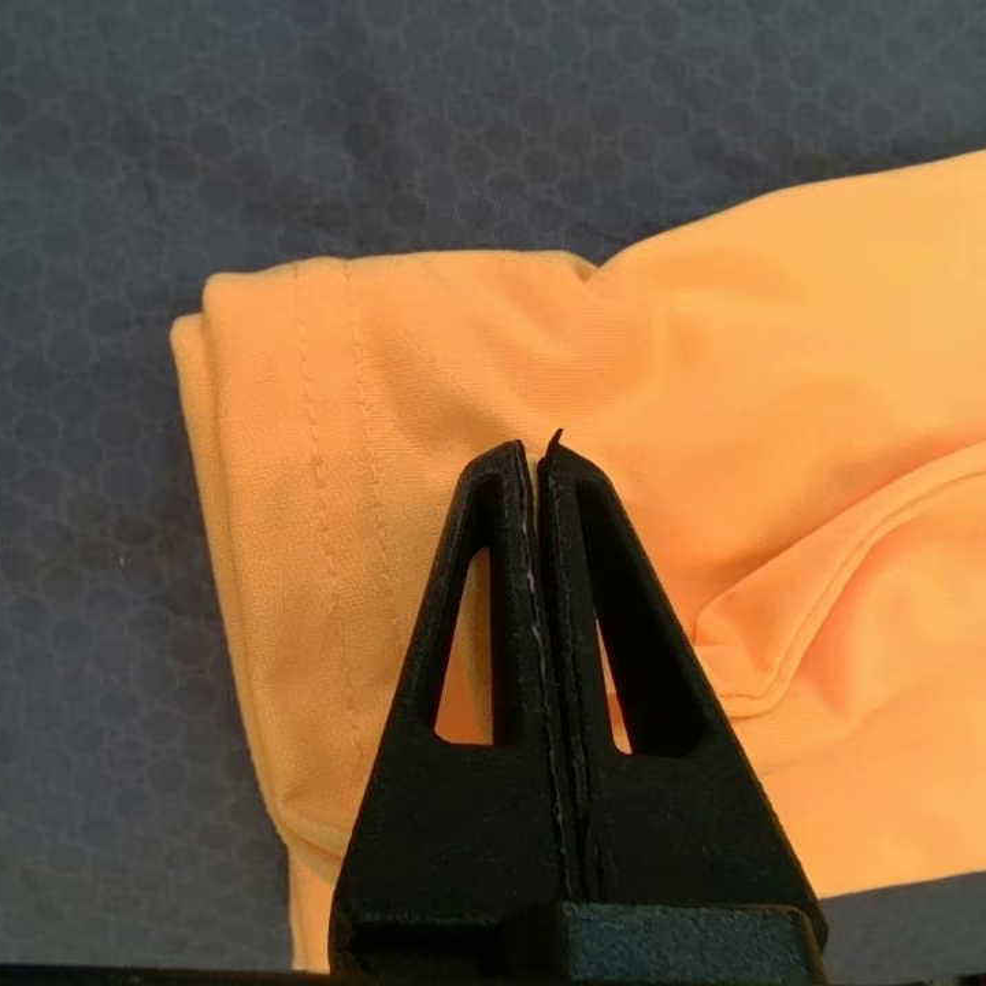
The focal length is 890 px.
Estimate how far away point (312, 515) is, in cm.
14.0
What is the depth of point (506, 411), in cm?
14.4
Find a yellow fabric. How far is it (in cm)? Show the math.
Position in the image: (934, 388)
Endpoints: (747, 204), (863, 887)
Span in pixels = √((863 − 747)² + (887 − 204)²) = 693 px
Actual span ≈ 12.7 cm
Distance = focal length × actual span / span in pixels = 890 × 12.7 / 693 = 16.3 cm
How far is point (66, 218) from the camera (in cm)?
15.0
